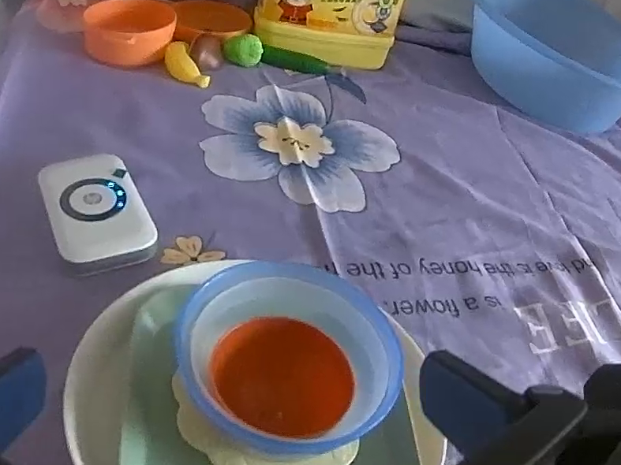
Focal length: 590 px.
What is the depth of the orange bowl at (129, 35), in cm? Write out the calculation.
True span ≈ 8.5 cm
Edges: (84, 35), (174, 29)
Span in pixels = √((174 - 84)² + (35 - 29)²) = 90 px
Distance from the camera = focal length · true span / span in pixels = 590 · 8.5 / 90 = 55.7 cm
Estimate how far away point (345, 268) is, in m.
0.37
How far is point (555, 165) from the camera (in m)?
0.52
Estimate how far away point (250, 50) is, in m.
0.56
